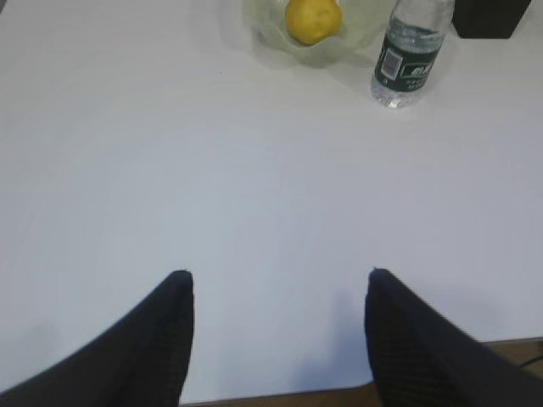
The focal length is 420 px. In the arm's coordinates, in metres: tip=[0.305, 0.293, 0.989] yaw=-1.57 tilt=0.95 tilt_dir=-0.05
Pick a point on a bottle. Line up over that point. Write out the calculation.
Bottle: at (419, 23)
Where the gripper would land: (252, 400)
Offset right in the picture ≈ 0.149 m
Offset up in the picture ≈ 0.325 m
Picture right, in the arm's axes = (cos(yaw), sin(yaw)) = (cos(-1.57), sin(-1.57)) = (0.001, -1.000)
Picture up, in the arm's axes = (-sin(yaw), cos(yaw)) = (1.000, 0.001)
Move = offset right × picture right + offset up × picture up = 0.149 × (0.001, -1.000) + 0.325 × (1.000, 0.001) = (0.325, -0.149) m
New position = tip + move = (0.305, 0.293) + (0.325, -0.149) = (0.630, 0.144) m
Length of the move = √(0.325² + (-0.149)²) = 0.358 m
Lined up to begin with (within 0.02 m)? 0.358 ≥ 0.02, so no
